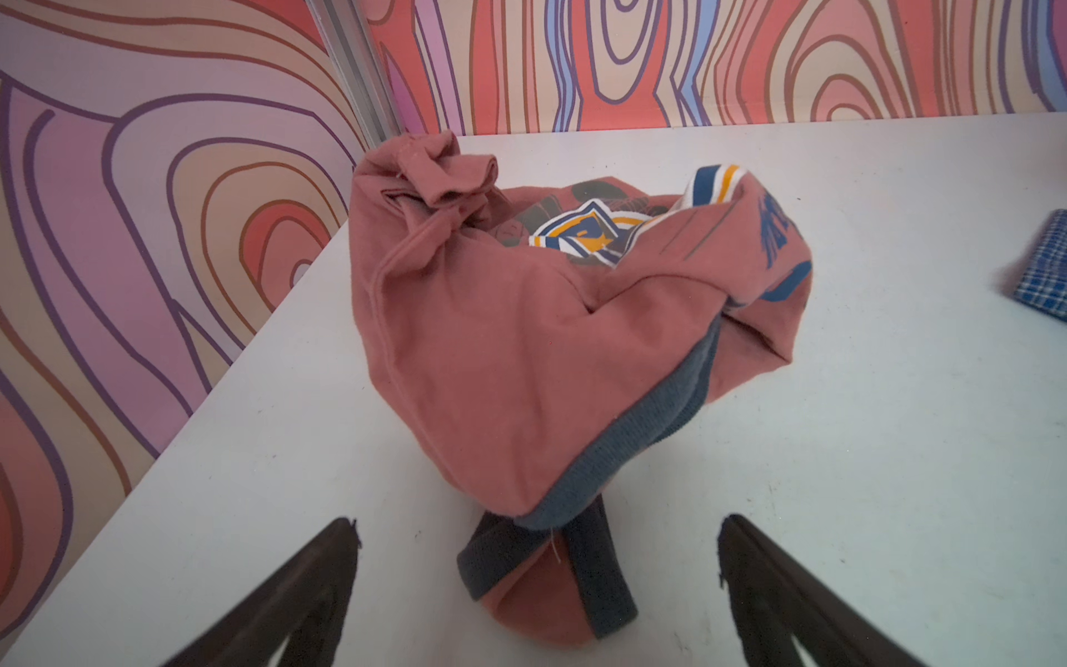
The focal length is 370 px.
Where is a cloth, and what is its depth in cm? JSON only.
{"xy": [561, 315], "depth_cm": 12.7}
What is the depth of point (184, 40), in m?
0.253
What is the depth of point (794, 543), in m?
0.144
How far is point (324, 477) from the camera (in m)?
0.187
